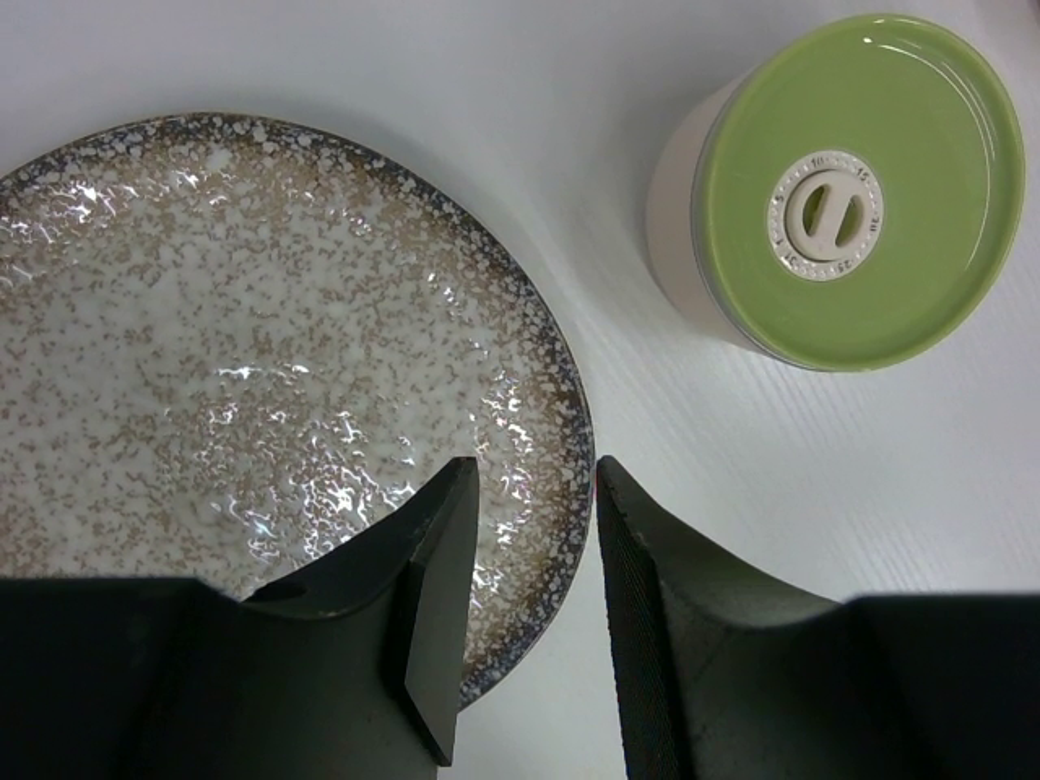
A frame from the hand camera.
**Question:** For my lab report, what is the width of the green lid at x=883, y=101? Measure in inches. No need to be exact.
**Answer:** roughly 5 in

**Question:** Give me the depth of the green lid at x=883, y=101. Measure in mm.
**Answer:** roughly 205 mm

